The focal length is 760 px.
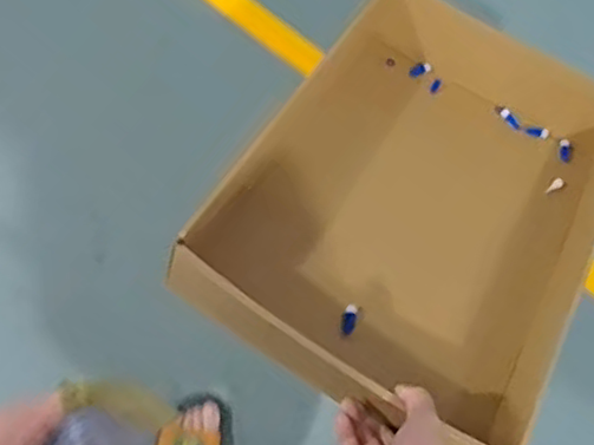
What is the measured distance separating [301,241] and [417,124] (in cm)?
25.2

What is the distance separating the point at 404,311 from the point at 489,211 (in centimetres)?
18.9

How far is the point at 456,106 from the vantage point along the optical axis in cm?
97.2

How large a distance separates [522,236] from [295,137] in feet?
0.943

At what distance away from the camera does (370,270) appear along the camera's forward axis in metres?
0.814

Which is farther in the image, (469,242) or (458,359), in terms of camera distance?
(469,242)

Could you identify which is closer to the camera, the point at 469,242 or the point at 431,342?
the point at 431,342

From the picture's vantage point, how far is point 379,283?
80.7 centimetres

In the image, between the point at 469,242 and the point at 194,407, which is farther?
the point at 194,407

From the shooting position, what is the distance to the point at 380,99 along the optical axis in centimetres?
95.5

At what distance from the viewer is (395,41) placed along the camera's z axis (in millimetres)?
973

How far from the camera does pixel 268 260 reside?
2.556ft

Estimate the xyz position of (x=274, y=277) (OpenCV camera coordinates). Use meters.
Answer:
(-0.022, 0.055, 0.773)

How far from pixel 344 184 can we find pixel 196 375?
0.610m

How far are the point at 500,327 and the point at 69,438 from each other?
55.5 cm

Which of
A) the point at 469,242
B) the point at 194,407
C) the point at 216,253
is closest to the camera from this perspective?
the point at 216,253

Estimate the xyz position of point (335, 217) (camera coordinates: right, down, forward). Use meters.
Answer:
(0.044, -0.006, 0.845)

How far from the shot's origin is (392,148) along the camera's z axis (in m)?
0.925

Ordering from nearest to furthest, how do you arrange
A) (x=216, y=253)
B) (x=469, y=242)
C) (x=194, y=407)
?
(x=216, y=253) → (x=469, y=242) → (x=194, y=407)

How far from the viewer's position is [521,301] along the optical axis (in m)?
0.831

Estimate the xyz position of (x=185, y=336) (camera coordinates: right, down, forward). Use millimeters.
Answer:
(-198, 203, 1375)

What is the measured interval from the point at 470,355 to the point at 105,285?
845mm

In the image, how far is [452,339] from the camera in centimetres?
79.1
